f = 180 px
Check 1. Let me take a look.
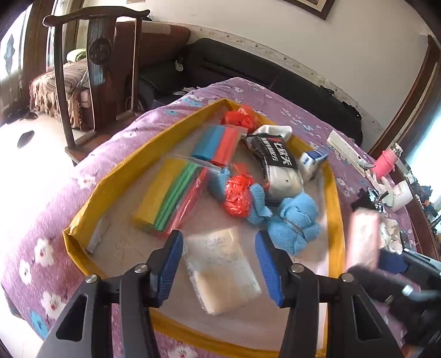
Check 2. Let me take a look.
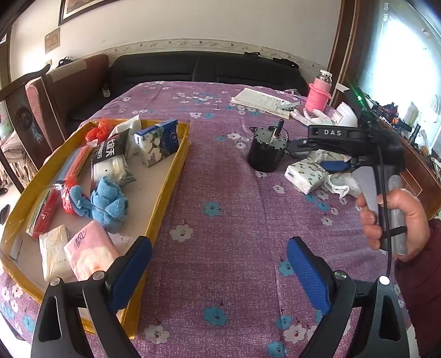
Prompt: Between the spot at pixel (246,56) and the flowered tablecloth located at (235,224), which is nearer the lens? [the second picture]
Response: flowered tablecloth located at (235,224)

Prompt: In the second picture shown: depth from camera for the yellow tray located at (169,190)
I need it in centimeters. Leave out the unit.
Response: 20.5

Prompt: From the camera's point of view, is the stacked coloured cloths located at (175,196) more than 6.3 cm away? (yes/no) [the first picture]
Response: yes

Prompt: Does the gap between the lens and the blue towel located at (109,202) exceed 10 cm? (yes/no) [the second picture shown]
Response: yes

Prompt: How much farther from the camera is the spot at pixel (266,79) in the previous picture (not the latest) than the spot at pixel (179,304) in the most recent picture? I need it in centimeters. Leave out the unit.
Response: 118.1

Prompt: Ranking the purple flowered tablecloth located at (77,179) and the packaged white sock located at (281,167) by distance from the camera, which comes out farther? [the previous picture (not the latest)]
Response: packaged white sock

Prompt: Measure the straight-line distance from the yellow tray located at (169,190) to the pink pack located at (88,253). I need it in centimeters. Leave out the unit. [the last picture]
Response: 11.9

